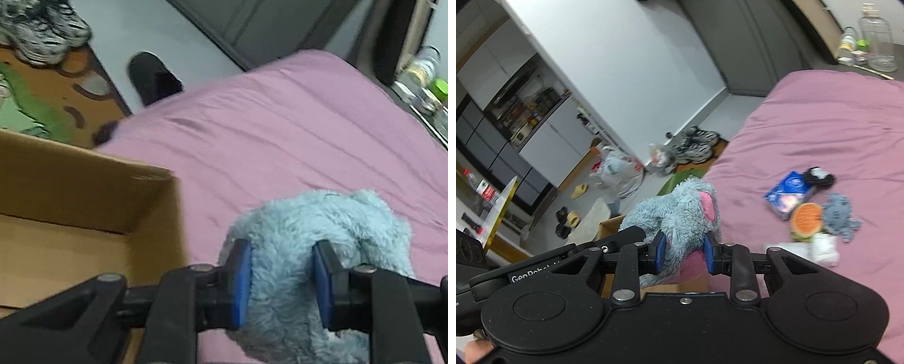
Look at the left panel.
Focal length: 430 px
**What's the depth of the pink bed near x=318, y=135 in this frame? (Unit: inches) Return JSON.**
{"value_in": 21.5}

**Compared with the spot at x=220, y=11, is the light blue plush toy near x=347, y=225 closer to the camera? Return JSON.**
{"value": true}

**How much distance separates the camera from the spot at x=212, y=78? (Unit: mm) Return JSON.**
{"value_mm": 1367}

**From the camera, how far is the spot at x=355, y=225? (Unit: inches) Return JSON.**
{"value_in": 6.2}

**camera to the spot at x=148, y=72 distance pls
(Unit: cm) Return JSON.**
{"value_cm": 115.3}

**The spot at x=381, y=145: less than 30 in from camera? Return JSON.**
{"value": true}

